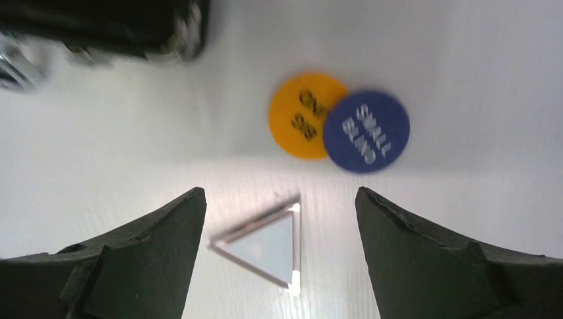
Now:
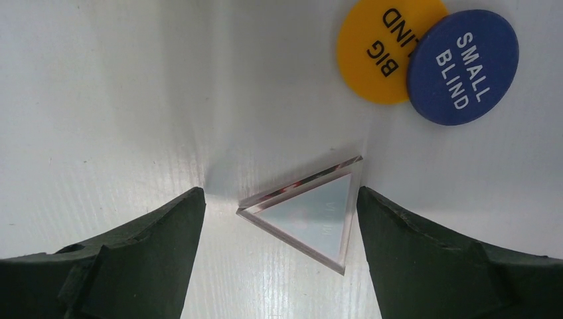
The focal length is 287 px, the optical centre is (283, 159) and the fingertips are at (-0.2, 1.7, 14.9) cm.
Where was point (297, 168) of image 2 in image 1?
[252, 209]
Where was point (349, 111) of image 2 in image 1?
[286, 165]
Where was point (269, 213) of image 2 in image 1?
[233, 246]
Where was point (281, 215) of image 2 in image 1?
[243, 247]
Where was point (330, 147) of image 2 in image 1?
[275, 192]
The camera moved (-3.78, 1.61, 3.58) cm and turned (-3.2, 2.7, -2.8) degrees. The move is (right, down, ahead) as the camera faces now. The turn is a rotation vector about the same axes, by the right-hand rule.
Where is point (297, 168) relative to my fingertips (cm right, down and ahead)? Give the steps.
In image 1: (252, 209)
Lens distortion: small
Corrected for the turn = (252, 209) rotated by (3.2, -2.7, 2.8) degrees = (237, 191)
Shift in x = 237 - 297 = -60 px
Pixels from centre = 237 - 283 = -46 px
Depth = (focal length * move right - pixels from centre * move ahead) / shift = (287 * (-3.78) - (-46) * 3.58) / (-60) = (-1084.86 - (-164.68)) / (-60) = -920.18 / (-60) = 15.3 cm
Right of the camera = (x - centre x) * depth / focal length = (297 - 283) * 15.3 / 287 = 0.7 cm
Down from the camera = (y - centre y) * depth / focal length = (168 - 159) * 15.3 / 287 = 0.5 cm
Offset = (right, down, depth) - fingertips = (0.7, 0.5, 15.3) - (-0.2, 1.7, 14.9) = (0.9, -1.2, 0.4) cm
Between the fingers? maybe
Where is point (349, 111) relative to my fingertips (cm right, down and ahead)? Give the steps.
In image 1: (286, 165)
Lens distortion: small
Corrected for the turn = (286, 165) rotated by (3.2, -2.7, 2.8) degrees = (273, 149)
Shift in x = 273 - 349 = -76 px
Pixels from centre = 273 - 283 = -10 px
Depth = (focal length * move right - pixels from centre * move ahead) / shift = (287 * (-3.78) - (-10) * 3.58) / (-76) = (-1084.86 - (-35.8)) / (-76) = -1049.06 / (-76) = 13.8 cm
Right of the camera = (x - centre x) * depth / focal length = (349 - 283) * 13.8 / 287 = 3.2 cm
Down from the camera = (y - centre y) * depth / focal length = (111 - 159) * 13.8 / 287 = -2.3 cm
Offset = (right, down, depth) - fingertips = (3.2, -2.3, 13.8) - (-0.2, 1.7, 14.9) = (3.4, -4.0, -1.1) cm
Between the fingers? no
